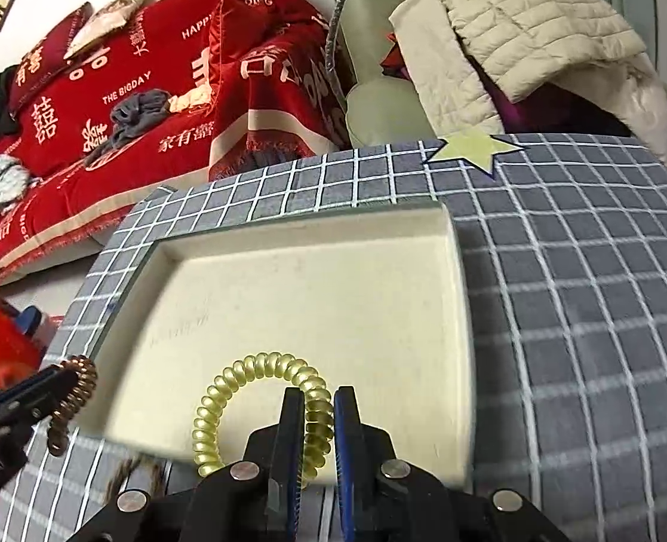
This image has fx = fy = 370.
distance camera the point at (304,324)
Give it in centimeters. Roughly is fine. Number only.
27

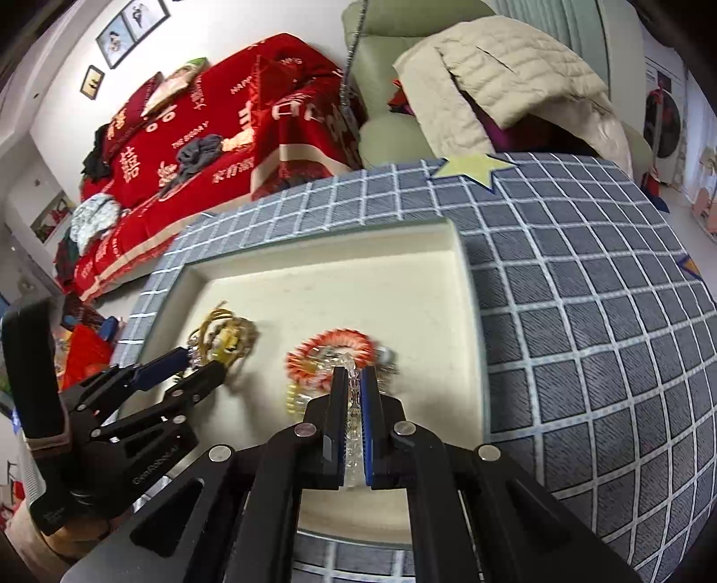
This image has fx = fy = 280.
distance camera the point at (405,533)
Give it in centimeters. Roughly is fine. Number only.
11

